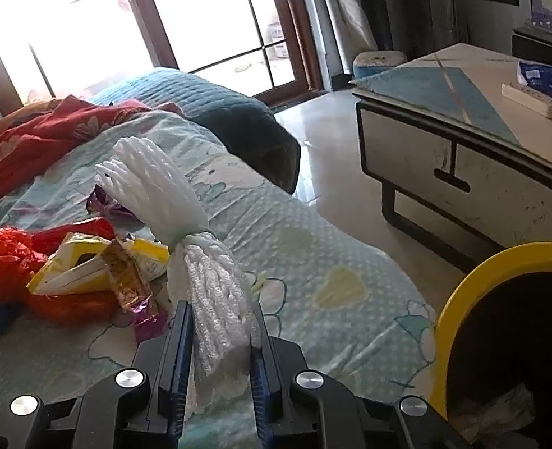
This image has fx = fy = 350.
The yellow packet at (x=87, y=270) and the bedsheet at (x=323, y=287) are 16.6 cm apart.
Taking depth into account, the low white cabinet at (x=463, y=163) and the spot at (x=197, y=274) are 73.5 cm apart.
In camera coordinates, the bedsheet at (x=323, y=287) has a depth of 21.6 cm.
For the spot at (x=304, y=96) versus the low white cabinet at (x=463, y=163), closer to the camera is the low white cabinet at (x=463, y=163).
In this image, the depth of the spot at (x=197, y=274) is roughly 11.6 cm.
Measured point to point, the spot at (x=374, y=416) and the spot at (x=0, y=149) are 79.3 cm apart.
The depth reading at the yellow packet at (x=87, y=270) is 22.2 cm.
